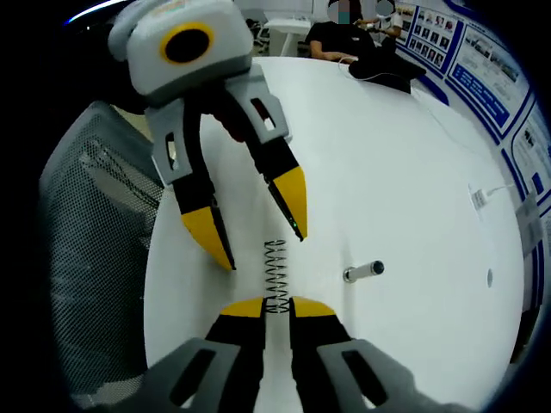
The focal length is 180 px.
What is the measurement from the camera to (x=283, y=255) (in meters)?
0.18

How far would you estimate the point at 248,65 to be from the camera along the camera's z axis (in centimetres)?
9.1

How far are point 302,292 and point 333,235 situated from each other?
0.225 ft

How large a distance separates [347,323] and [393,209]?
5.96 inches

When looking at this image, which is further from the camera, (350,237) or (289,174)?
(350,237)

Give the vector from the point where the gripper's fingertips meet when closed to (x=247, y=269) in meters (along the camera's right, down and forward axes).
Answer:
(-0.035, -0.005, 0.047)

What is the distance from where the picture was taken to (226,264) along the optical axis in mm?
113

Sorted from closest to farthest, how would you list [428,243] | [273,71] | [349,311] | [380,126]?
1. [349,311]
2. [428,243]
3. [380,126]
4. [273,71]

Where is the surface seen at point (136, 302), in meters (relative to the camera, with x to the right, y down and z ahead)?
(-0.186, 0.118, 0.161)

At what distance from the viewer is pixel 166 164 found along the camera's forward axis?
0.10 meters

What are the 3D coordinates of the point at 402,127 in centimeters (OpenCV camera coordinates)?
(25.8, -17.7, 28.3)

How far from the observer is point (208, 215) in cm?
10.6

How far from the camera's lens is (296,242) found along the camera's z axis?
0.18m

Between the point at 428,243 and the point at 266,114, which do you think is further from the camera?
the point at 428,243

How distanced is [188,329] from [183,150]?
169mm

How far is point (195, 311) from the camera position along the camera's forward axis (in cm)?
15.2

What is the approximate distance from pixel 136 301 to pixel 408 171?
44.0 centimetres

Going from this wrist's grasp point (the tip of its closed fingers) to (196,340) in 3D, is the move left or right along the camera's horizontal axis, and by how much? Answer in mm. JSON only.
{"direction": "left", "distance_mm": 35}

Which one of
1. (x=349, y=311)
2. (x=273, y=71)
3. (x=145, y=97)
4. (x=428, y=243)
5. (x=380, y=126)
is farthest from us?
(x=273, y=71)

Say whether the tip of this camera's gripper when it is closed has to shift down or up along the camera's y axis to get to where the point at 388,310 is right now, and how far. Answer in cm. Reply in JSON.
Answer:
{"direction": "down", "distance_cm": 4.6}

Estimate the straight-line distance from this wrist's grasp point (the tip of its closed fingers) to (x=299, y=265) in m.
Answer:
0.05

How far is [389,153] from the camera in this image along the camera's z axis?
24.6 centimetres

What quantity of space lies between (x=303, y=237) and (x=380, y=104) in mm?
395

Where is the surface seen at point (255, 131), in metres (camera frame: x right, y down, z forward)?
(-0.015, -0.051, 0.106)

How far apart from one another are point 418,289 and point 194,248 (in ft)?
0.89

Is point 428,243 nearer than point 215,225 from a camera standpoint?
No

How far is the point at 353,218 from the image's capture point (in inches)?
7.77
